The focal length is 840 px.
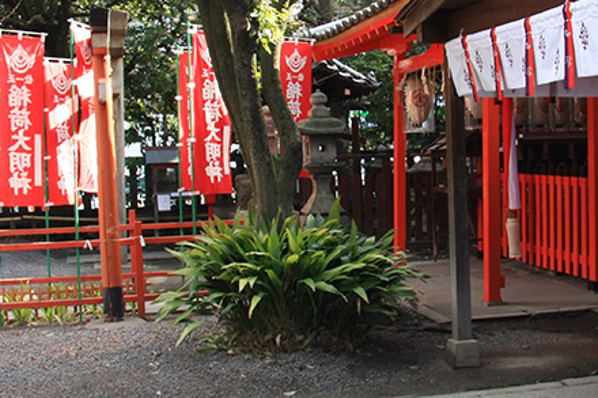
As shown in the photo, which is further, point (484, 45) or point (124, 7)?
point (124, 7)

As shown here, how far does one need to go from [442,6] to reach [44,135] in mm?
6660

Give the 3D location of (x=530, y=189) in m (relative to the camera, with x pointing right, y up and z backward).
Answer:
(3.15, 0.13, -11.22)

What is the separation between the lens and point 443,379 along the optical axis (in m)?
6.71

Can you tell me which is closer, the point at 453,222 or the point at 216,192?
the point at 453,222

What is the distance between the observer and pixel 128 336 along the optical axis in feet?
27.8

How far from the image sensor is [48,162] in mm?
11960

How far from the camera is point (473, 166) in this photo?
46.4 feet

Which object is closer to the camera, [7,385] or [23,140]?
[7,385]

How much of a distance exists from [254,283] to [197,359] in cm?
90

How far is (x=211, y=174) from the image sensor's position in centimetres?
1166

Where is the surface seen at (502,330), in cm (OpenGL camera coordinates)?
(200, -129, -827)

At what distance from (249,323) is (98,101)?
371cm

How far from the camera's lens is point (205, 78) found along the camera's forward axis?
38.1 feet

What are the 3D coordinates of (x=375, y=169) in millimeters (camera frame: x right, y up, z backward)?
(1281, 500, -13895)

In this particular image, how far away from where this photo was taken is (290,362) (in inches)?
274

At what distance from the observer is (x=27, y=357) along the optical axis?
26.0 feet

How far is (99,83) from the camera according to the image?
966 centimetres

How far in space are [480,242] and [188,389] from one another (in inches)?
276

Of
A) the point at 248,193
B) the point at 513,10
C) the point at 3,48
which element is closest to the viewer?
the point at 513,10

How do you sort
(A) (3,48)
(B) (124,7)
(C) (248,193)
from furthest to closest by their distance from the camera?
(B) (124,7) → (C) (248,193) → (A) (3,48)

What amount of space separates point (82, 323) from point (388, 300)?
12.0 feet

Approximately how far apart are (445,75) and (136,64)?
1322 centimetres
